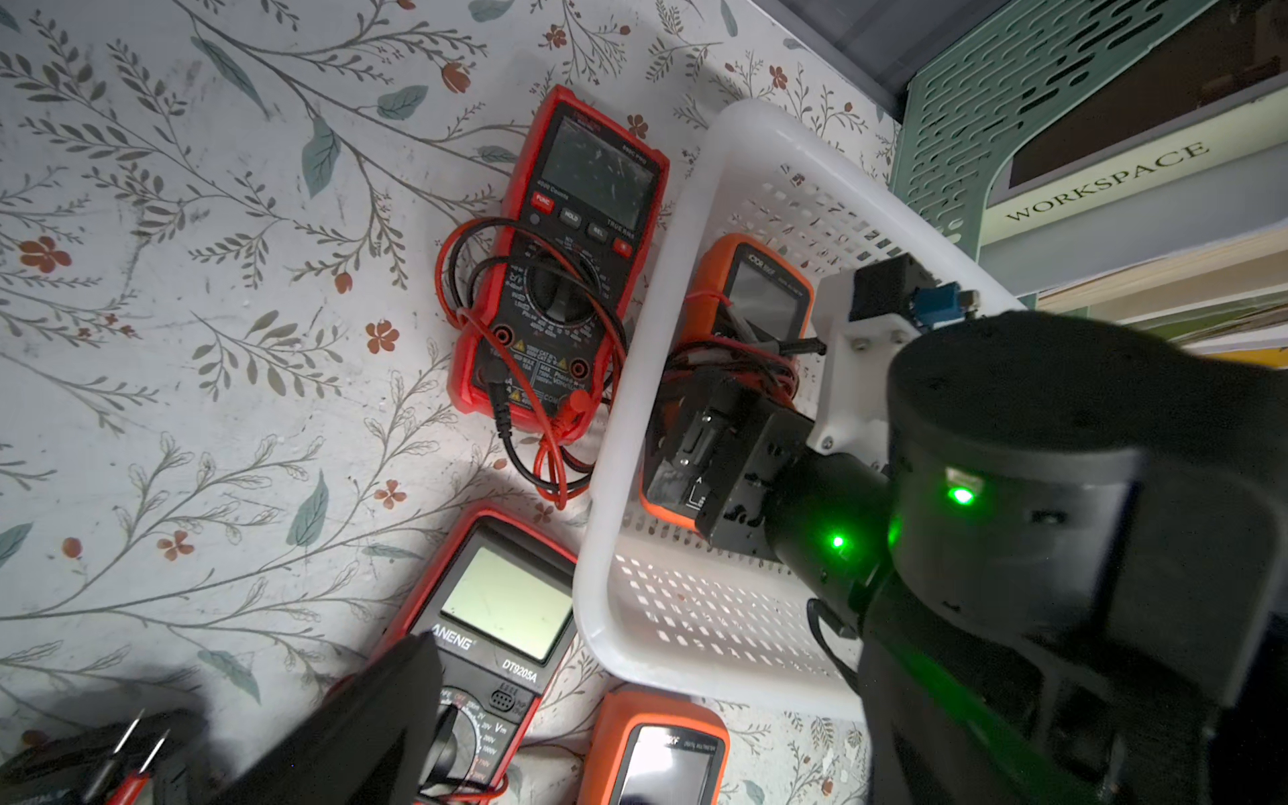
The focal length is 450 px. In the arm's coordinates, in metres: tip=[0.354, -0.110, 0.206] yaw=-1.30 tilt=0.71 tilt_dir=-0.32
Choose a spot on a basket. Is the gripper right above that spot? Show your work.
Basket: at (696, 208)
Going straight down, the gripper lands at: (514, 534)
Error right in the image ≈ 0.065 m
Error up in the image ≈ 0.143 m
Image right, in the arm's axes = (cos(yaw), sin(yaw)) = (cos(-1.30), sin(-1.30)) = (0.267, -0.964)
Image up, in the arm's axes = (-sin(yaw), cos(yaw)) = (0.964, 0.267)
Move = error right × image right + error up × image up = 0.065 × (0.267, -0.964) + 0.143 × (0.964, 0.267) = (0.155, -0.024) m
New position = tip + move = (0.354, -0.110) + (0.155, -0.024) = (0.509, -0.134) m
Length of the move = √(0.155² + (-0.024)²) = 0.157 m
Lined up (within 0.02 m)? 0.157 ≥ 0.02, so no
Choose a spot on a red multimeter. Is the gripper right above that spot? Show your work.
Red multimeter: at (564, 265)
Going straight down, the gripper lands at: (514, 534)
Error right in the image ≈ 0.016 m
Error up in the image ≈ 0.127 m
Image right, in the arm's axes = (cos(yaw), sin(yaw)) = (cos(-1.30), sin(-1.30)) = (0.267, -0.964)
Image up, in the arm's axes = (-sin(yaw), cos(yaw)) = (0.964, 0.267)
Move = error right × image right + error up × image up = 0.016 × (0.267, -0.964) + 0.127 × (0.964, 0.267) = (0.127, 0.018) m
New position = tip + move = (0.354, -0.110) + (0.127, 0.018) = (0.481, -0.092) m
Length of the move = √(0.127² + 0.018²) = 0.128 m
Lined up (within 0.02 m)? 0.128 ≥ 0.02, so no
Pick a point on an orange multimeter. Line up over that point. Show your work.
Orange multimeter: at (760, 292)
Going straight down, the gripper lands at: (514, 534)
Error right in the image ≈ 0.146 m
Error up in the image ≈ 0.135 m
Image right, in the arm's axes = (cos(yaw), sin(yaw)) = (cos(-1.30), sin(-1.30)) = (0.267, -0.964)
Image up, in the arm's axes = (-sin(yaw), cos(yaw)) = (0.964, 0.267)
Move = error right × image right + error up × image up = 0.146 × (0.267, -0.964) + 0.135 × (0.964, 0.267) = (0.169, -0.105) m
New position = tip + move = (0.354, -0.110) + (0.169, -0.105) = (0.523, -0.215) m
Length of the move = √(0.169² + (-0.105)²) = 0.199 m
Lined up before the move (within 0.02 m)? 0.199 ≥ 0.02, so no
